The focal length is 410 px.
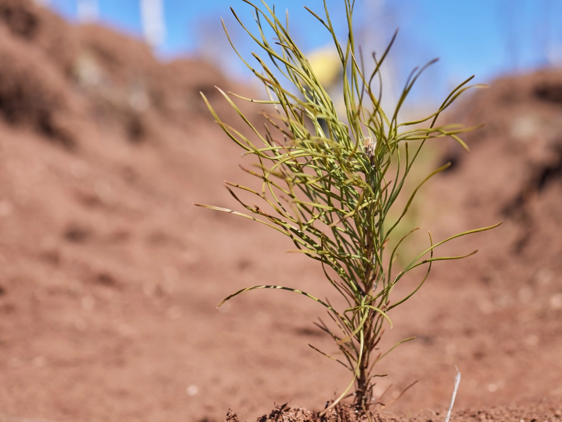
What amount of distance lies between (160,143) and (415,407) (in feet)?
17.3

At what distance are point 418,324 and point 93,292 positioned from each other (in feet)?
7.41

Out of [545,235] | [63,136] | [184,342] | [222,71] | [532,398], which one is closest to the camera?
[532,398]

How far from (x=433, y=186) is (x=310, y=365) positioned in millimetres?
5012

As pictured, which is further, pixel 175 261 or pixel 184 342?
pixel 175 261

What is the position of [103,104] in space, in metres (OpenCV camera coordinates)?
(-2.22, -1.33, 5.24)

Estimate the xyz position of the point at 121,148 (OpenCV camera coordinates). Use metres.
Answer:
(-2.05, -0.81, 5.37)

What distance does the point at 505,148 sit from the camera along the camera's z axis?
6.24m

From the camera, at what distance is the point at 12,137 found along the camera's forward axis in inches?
156

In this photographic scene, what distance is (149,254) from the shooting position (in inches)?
145

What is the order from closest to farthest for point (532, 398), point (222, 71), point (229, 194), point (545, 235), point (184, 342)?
point (532, 398), point (184, 342), point (545, 235), point (229, 194), point (222, 71)

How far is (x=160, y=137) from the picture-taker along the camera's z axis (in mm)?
6071

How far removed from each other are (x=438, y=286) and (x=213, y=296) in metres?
1.95

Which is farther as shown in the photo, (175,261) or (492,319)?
(175,261)

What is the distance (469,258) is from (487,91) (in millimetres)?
5038

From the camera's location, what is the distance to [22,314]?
2.42m

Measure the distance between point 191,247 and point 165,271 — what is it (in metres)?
0.55

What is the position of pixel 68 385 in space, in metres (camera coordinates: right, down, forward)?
(-0.94, 0.77, 1.86)

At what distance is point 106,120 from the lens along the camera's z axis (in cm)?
527

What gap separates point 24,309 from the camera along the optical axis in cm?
247

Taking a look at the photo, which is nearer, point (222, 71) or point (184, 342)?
point (184, 342)

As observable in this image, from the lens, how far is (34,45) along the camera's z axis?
14.7 feet

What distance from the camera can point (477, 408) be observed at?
1.22 meters
